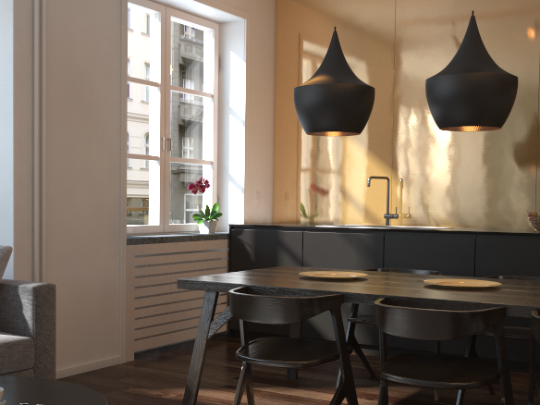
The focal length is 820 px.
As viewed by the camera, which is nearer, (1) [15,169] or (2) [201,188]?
(1) [15,169]

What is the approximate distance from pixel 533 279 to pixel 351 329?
1.04m

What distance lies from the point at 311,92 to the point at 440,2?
2585 millimetres

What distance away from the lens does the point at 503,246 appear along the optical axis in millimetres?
5250

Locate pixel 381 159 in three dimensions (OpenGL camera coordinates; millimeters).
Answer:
(863, 331, -6426)

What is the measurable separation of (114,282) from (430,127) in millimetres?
2662

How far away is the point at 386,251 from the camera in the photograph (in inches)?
222

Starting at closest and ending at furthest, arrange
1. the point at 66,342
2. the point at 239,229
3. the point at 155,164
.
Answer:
the point at 66,342, the point at 239,229, the point at 155,164

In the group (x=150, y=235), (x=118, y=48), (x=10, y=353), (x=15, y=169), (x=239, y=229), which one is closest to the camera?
(x=10, y=353)

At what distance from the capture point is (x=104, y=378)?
15.7 ft

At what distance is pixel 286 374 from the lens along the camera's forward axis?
5.02 m

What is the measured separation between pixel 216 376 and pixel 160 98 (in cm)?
215

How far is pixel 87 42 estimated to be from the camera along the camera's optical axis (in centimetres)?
496

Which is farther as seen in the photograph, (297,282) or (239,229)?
(239,229)

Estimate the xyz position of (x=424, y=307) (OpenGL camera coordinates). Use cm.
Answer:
(63, -43, -335)

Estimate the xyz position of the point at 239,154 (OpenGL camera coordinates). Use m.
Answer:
(-0.25, 0.38, -6.53)

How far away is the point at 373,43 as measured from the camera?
6469mm

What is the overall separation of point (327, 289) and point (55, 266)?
189 centimetres

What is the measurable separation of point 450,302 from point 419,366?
294 mm

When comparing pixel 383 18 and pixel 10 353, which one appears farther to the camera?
pixel 383 18

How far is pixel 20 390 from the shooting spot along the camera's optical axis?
2464 mm

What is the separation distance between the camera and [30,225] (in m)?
4.57

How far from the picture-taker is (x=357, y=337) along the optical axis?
575cm
